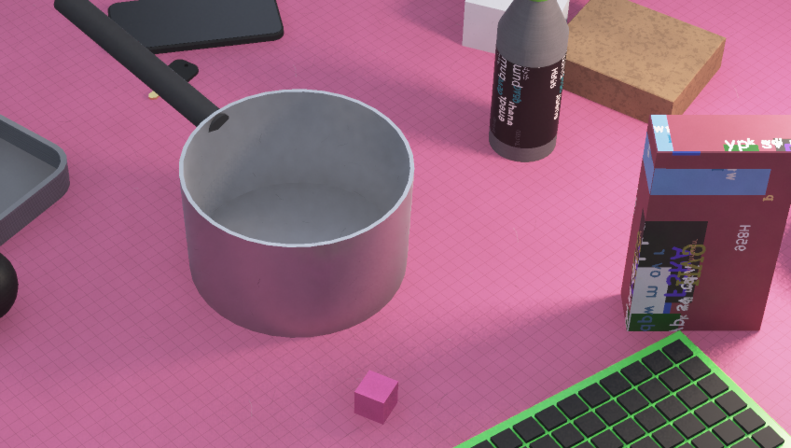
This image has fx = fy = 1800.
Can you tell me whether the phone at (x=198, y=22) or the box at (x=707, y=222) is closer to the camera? box
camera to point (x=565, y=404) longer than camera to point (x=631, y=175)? No.
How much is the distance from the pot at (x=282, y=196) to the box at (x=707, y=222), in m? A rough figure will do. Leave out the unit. 0.3
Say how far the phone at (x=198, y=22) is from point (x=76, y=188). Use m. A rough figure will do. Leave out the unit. 0.2
